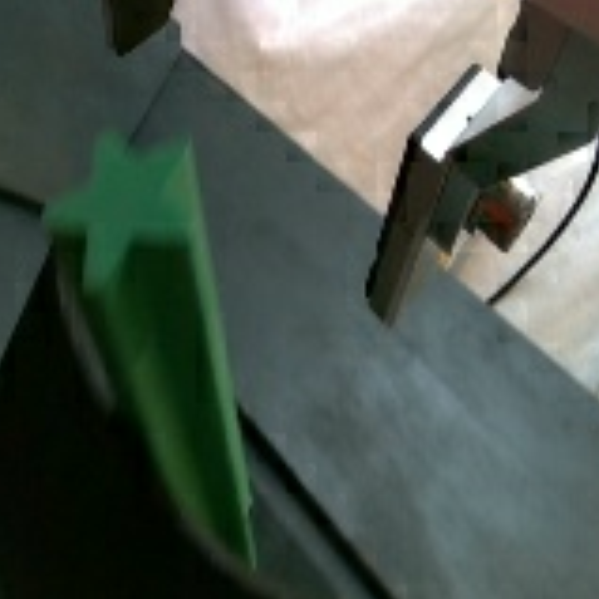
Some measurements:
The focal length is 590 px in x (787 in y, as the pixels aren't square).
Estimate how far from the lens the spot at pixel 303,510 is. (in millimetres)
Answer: Maybe 382 mm.
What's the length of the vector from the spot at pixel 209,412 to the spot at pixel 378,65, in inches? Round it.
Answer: Close to 20 in.
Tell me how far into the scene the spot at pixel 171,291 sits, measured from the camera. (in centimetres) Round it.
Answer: I'd say 13 cm.
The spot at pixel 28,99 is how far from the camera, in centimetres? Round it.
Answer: 42 cm from the camera.
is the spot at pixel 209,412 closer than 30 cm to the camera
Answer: Yes
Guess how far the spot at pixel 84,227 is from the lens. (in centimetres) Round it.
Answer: Somewhere near 12 cm.
